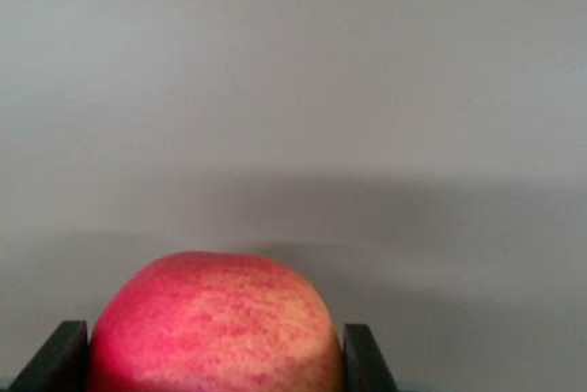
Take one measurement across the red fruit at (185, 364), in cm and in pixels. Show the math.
Actual span ~ 6.8 cm
Endpoints: (90, 364), (341, 364)
Span in the image = 341 - 90 = 251 px
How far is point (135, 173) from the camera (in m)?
0.229
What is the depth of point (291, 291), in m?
0.147
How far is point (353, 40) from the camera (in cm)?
22.5
